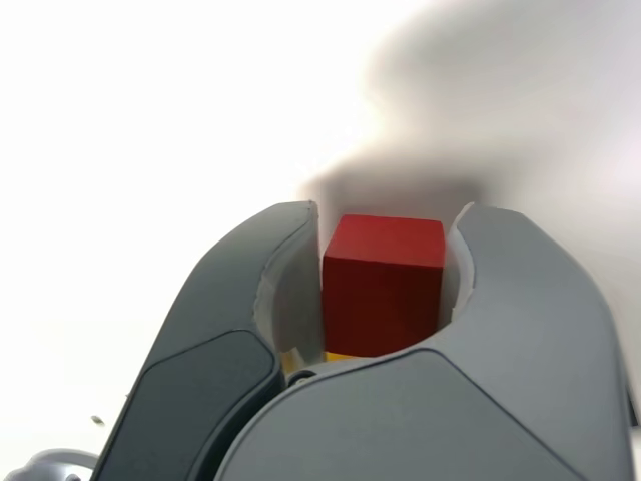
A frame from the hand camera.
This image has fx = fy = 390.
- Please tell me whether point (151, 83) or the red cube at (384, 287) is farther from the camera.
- Point (151, 83).
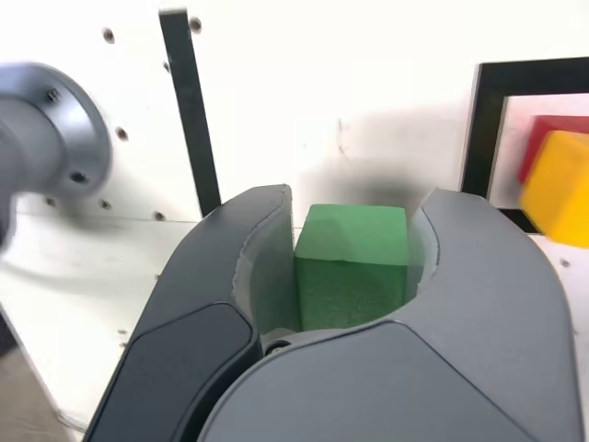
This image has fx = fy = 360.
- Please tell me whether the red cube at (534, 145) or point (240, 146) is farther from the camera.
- Point (240, 146).
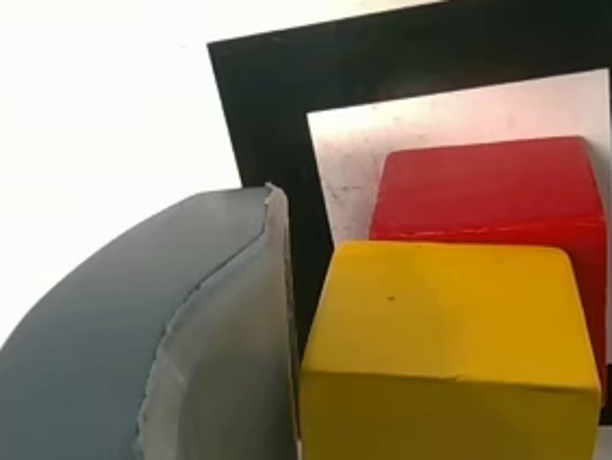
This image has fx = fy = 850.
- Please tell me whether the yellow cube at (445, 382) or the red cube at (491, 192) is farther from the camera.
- The red cube.
